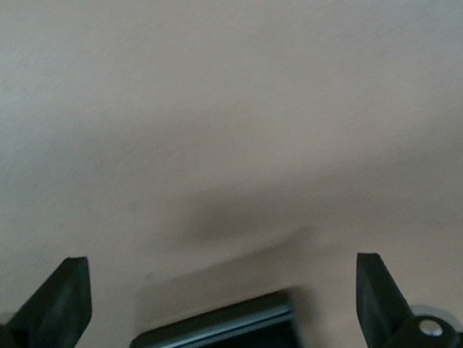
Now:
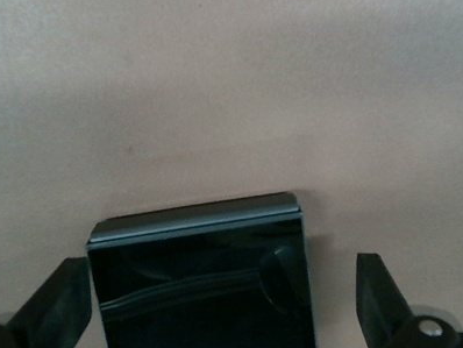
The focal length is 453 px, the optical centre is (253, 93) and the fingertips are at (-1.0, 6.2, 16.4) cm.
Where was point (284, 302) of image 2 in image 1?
out of view
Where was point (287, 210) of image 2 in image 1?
[281, 311]
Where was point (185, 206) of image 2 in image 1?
[201, 314]
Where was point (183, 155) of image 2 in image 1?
[192, 273]
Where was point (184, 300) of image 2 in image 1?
out of view
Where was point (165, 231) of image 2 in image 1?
[187, 342]
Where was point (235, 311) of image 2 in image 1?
out of view
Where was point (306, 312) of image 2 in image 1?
out of view
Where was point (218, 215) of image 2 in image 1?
[227, 323]
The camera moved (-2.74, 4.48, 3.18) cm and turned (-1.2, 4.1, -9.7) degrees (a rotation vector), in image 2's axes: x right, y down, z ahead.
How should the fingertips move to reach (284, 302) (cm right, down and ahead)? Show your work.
Match in image 1: out of view, so can't triangulate
Depth: about 15.3 cm
Right of the camera = (x - centre x) * depth / focal length = (284 - 253) * 15.3 / 453 = 1.0 cm
Down from the camera = (y - centre y) * depth / focal length = (302 - 93) * 15.3 / 453 = 7.1 cm
Offset = (right, down, depth) - fingertips = (1.0, 7.1, 15.3) - (-1.0, 6.2, 16.4) = (2.0, 0.9, -1.1) cm
If I closed now, would that point be between the fingertips? maybe
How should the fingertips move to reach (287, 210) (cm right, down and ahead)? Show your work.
Match in image 1: (281, 311)
Lens distortion: small
Without the rotation = (281, 311) rotated by (1.2, -4.1, 9.7) degrees = (213, 299)
Disparity in y = 299 - 210 = 89 px
Pixels from centre = 299 - 93 = 206 px
Depth = (focal length * move down - pixels from centre * move ahead) / disparity = (453 * 4.48 - 206 * 3.18) / 89 = (2029.44 - 655.08) / 89 = 1374.36 / 89 = 15.4 cm
Right of the camera = (x - centre x) * depth / focal length = (287 - 253) * 15.4 / 453 = 1.2 cm
Down from the camera = (y - centre y) * depth / focal length = (210 - 93) * 15.4 / 453 = 4.0 cm
Offset = (right, down, depth) - fingertips = (1.2, 4.0, 15.4) - (-1.0, 6.2, 16.4) = (2.2, -2.2, -1.0) cm
If I closed now, would that point be between the fingertips? no
